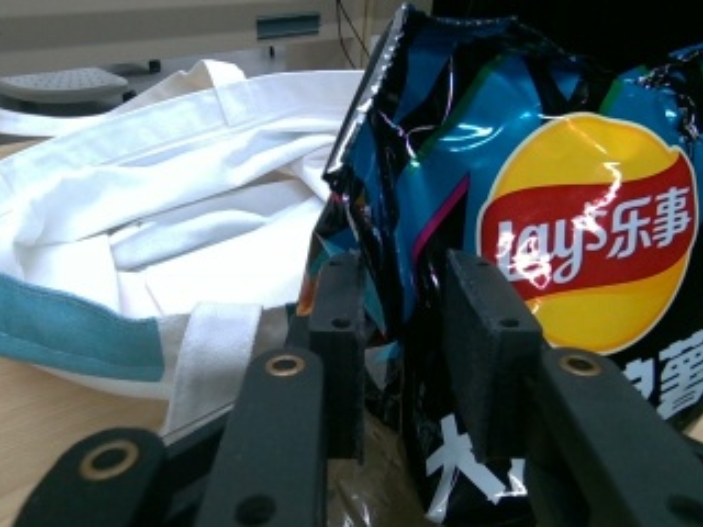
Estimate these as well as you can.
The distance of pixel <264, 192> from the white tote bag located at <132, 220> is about 0.098m.
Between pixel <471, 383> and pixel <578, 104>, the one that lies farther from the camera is pixel <578, 104>.
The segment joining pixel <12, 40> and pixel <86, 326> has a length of 1.367m.
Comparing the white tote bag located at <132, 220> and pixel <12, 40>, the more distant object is pixel <12, 40>.
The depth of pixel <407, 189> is 0.116m.
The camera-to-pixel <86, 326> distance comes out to 0.174m.
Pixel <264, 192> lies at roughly 0.373m from the camera.
